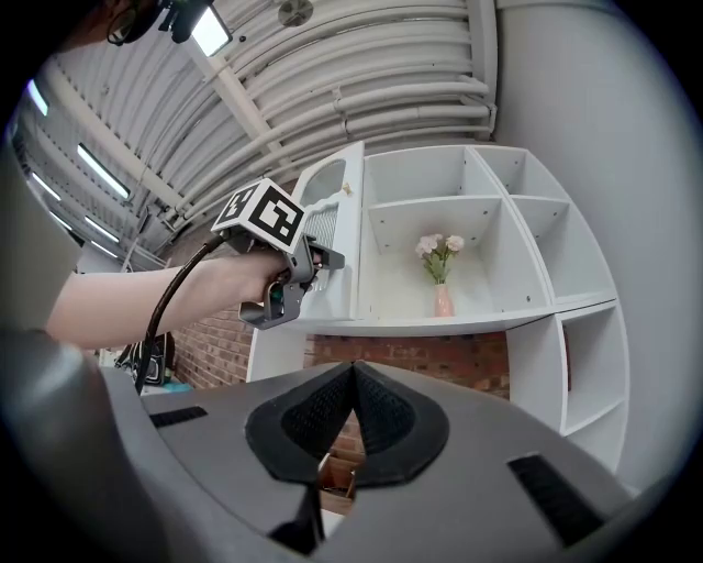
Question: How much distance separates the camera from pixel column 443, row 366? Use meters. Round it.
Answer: roughly 0.49 meters

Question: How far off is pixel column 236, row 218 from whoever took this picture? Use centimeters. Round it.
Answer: roughly 14 centimeters

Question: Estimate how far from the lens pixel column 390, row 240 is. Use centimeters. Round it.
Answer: roughly 56 centimeters

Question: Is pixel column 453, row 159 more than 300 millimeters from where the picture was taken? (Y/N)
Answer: Y

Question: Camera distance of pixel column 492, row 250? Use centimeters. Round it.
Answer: roughly 44 centimeters

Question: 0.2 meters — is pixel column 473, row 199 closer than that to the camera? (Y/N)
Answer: N

